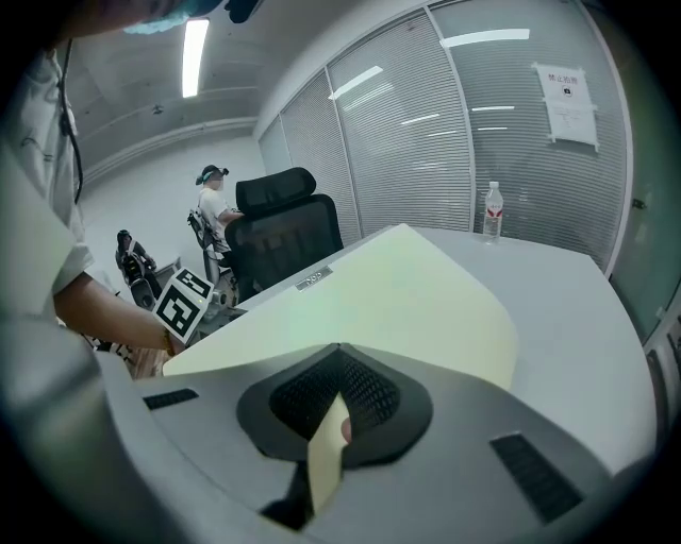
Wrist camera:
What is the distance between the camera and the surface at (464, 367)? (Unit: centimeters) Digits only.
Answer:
10.2
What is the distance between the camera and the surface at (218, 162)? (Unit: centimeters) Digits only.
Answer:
231.5
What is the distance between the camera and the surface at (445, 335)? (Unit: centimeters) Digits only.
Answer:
11.7
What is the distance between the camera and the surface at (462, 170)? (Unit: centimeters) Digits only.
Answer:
81.4
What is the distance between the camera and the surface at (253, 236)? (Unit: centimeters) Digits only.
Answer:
58.3
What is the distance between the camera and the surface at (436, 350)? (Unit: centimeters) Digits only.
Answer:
11.2
